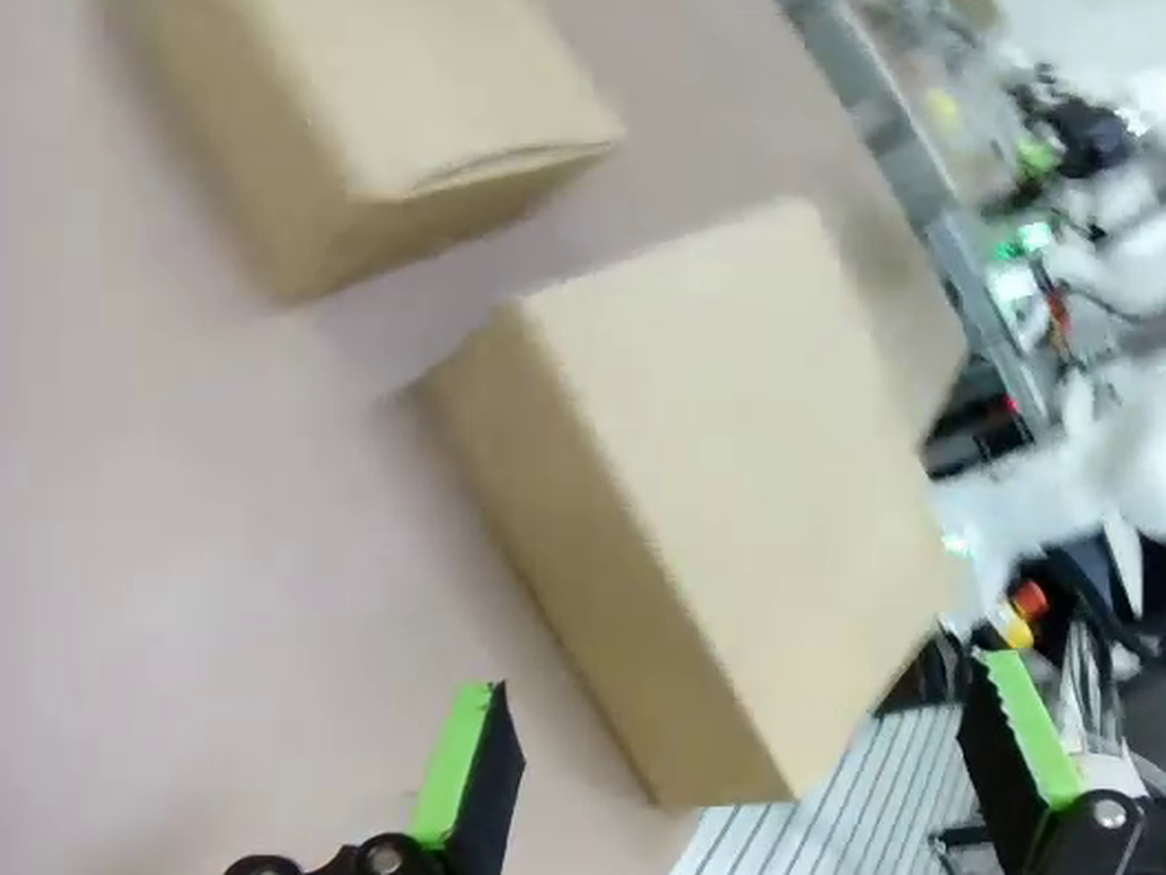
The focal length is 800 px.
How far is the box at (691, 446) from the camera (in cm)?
36.9
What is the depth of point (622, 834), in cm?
36.4
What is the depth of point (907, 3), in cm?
190.0
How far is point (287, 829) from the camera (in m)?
0.245
